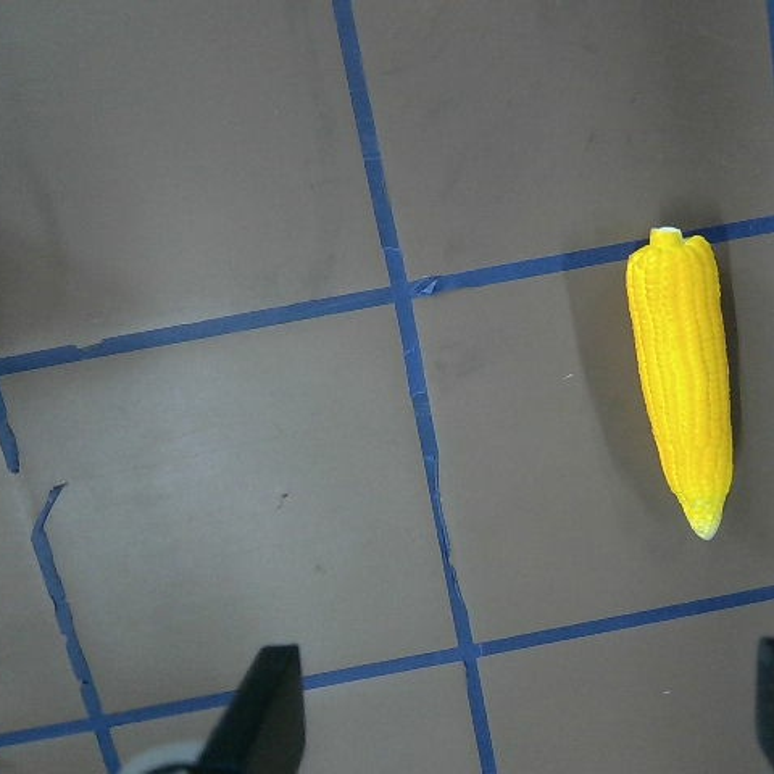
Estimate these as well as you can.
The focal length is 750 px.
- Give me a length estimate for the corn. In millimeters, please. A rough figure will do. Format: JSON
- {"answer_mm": 191}
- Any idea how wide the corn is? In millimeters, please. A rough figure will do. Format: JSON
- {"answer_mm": 47}
